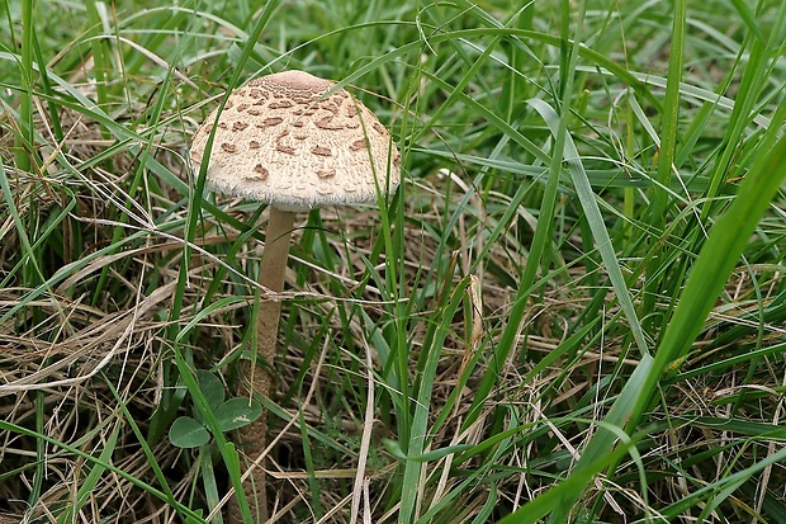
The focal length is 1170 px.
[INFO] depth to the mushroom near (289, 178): 46.3 cm
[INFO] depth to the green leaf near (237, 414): 50.4 cm
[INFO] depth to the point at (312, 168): 46.7 cm
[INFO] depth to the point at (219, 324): 54.8 cm
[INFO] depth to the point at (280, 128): 47.8 cm
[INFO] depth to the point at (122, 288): 57.4 cm
